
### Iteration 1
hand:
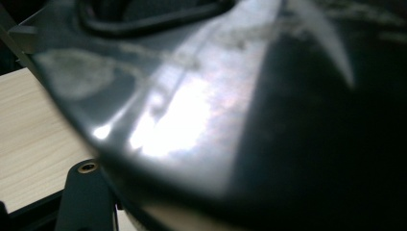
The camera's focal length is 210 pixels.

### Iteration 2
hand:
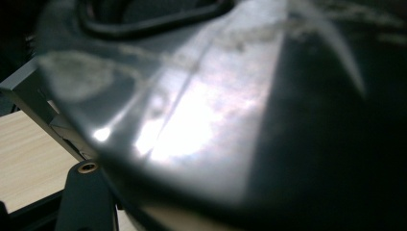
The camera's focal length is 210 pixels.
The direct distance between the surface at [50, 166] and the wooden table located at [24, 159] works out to 0.047 m.
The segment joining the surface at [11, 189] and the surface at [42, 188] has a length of 0.043 m.
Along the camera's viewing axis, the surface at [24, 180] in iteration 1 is 0.241 m out.
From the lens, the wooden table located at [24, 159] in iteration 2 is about 0.307 m away.
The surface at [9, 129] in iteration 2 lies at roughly 0.347 m from the camera.
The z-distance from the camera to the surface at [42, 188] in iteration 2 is 0.275 m.
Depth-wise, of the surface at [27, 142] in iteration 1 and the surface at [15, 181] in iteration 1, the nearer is the surface at [15, 181] in iteration 1.
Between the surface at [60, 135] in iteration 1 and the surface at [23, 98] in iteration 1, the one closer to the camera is the surface at [60, 135] in iteration 1.
